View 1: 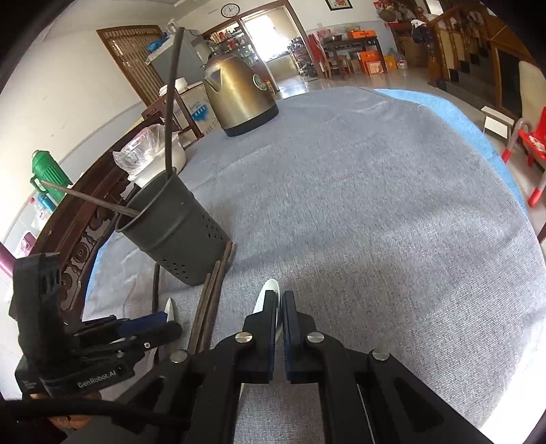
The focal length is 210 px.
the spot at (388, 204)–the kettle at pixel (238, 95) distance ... 40.9 centimeters
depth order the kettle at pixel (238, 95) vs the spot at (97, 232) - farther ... The spot at (97, 232)
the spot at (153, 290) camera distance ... 22.1 centimeters
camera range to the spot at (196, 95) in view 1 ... 170.6 centimeters
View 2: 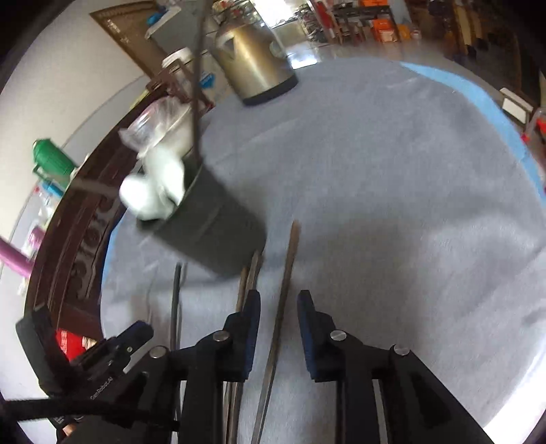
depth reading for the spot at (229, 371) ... 6.4 centimeters
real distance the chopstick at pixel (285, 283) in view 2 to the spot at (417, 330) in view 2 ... 10.5 centimeters
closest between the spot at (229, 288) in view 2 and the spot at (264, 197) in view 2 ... The spot at (229, 288) in view 2
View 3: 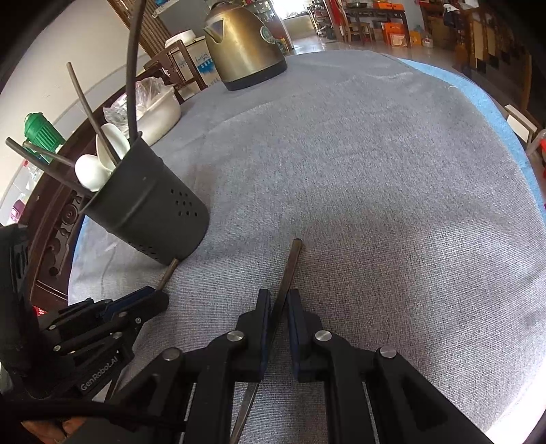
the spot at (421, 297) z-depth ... 9.5 centimeters
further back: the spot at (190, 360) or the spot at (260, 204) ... The spot at (260, 204)
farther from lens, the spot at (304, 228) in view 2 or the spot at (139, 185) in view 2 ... The spot at (304, 228) in view 2
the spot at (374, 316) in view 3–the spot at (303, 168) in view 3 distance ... 13.0 centimeters
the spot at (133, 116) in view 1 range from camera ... 154.5 centimeters
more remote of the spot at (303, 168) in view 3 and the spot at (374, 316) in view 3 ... The spot at (303, 168) in view 3
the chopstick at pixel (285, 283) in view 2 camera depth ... 16.3 centimeters
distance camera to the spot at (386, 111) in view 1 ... 26.8 centimeters
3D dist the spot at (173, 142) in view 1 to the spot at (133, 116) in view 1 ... 199.3 centimeters
